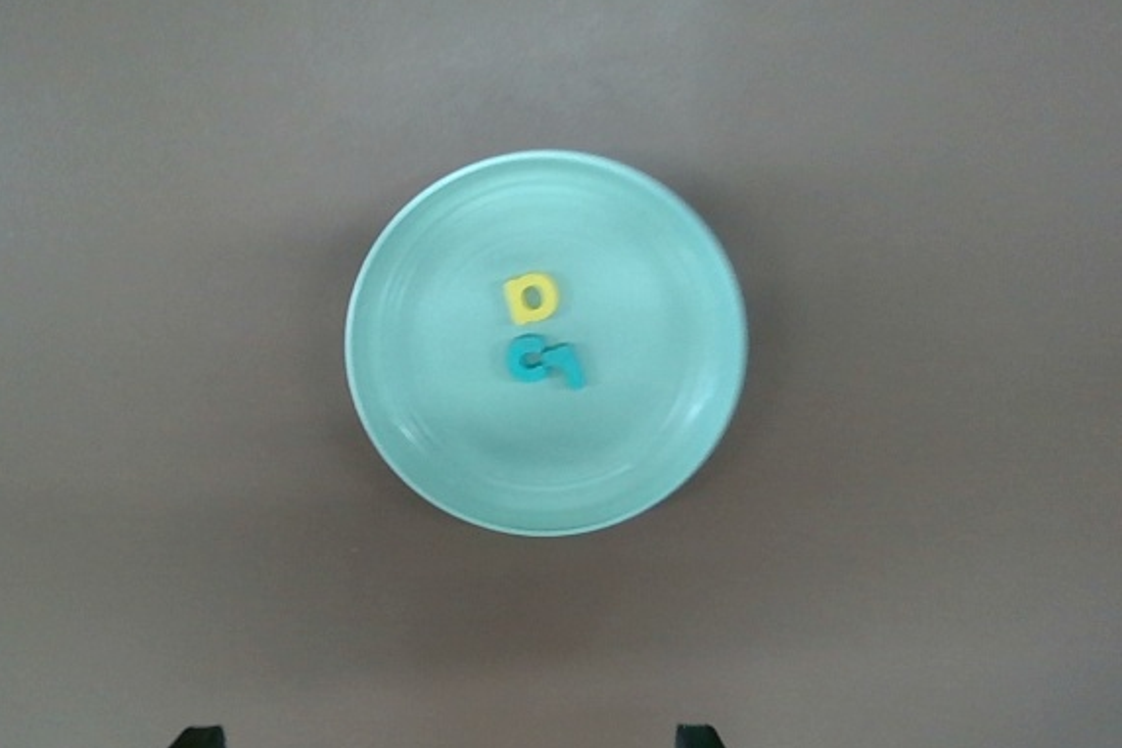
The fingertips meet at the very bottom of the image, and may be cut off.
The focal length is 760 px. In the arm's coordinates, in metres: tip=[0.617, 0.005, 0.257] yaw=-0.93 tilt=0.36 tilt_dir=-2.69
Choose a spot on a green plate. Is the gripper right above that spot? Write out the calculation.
Green plate: pixel (651, 425)
Going straight down, the gripper lands at: (512, 363)
Offset right in the picture ≈ 0.074 m
Offset up in the picture ≈ -0.035 m
Picture right, in the arm's axes = (cos(yaw), sin(yaw)) = (cos(-0.93), sin(-0.93)) = (0.598, -0.802)
Picture up, in the arm's axes = (-sin(yaw), cos(yaw)) = (0.802, 0.598)
Move = offset right · picture right + offset up · picture up = 0.074 · (0.598, -0.802) + (-0.035) · (0.802, 0.598) = (0.016, -0.080) m
Target = tip + move = (0.617, 0.005) + (0.016, -0.080) = (0.633, -0.075) m
Length of the move = √(0.016² + (-0.080)²) = 0.082 m
Lined up (within 0.02 m)? 0.082 ≥ 0.02, so no
